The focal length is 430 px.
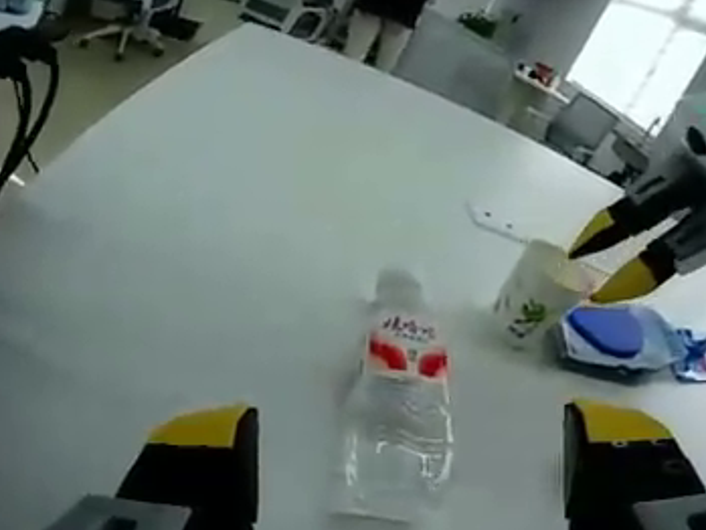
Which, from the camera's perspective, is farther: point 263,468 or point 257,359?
point 257,359

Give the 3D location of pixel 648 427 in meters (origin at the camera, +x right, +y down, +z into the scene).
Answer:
(0.071, 0.043, 0.082)

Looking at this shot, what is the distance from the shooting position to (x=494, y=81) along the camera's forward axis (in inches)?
60.25

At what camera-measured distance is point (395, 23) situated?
2.304m

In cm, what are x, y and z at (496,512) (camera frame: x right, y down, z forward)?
(8.3, 15.8, 22.4)

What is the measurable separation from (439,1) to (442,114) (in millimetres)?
5193

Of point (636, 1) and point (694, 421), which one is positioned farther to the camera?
point (636, 1)

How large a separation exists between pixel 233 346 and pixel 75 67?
2561 mm

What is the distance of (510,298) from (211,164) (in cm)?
30.3

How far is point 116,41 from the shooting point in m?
2.365

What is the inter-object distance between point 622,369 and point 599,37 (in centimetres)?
466.8

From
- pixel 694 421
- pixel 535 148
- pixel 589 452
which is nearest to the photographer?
pixel 589 452

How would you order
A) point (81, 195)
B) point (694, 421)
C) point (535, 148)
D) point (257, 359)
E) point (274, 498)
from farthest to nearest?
point (535, 148)
point (694, 421)
point (81, 195)
point (257, 359)
point (274, 498)

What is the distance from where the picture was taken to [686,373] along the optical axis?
1.371ft

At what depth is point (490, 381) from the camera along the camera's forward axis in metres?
0.316

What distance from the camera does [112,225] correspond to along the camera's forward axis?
28.5cm

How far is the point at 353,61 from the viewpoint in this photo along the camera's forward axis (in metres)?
0.940

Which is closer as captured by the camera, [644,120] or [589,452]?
[589,452]

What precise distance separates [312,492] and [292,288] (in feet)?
0.504

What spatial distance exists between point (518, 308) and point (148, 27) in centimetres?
311.7

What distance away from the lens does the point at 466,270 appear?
1.399 ft

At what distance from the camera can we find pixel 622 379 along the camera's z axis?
0.376m

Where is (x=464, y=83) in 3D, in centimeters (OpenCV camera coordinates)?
(43.2, -71.9, 154.5)
